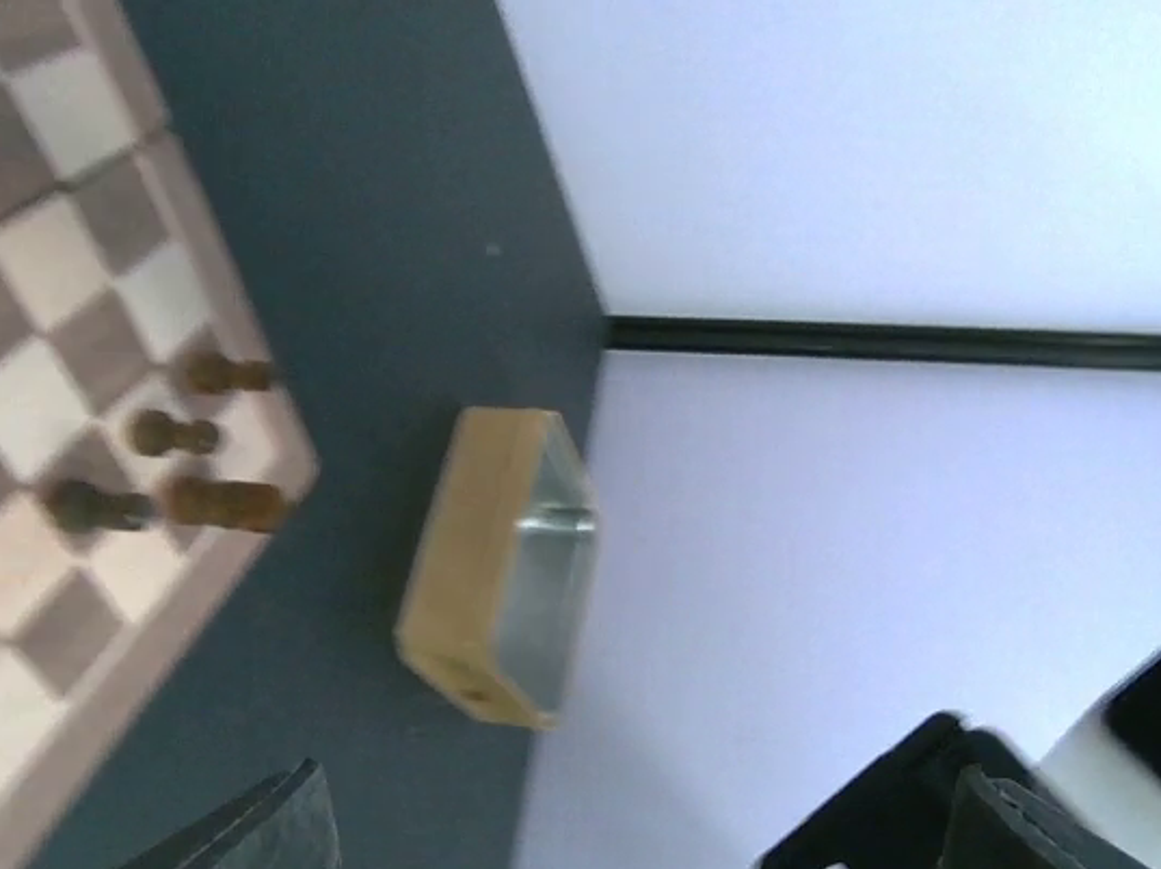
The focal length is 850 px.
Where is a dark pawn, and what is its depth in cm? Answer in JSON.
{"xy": [78, 506], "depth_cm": 24.0}
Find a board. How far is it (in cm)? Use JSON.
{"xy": [87, 271], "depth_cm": 24.5}
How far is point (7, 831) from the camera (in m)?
0.236
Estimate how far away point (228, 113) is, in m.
0.330
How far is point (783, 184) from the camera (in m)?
0.748
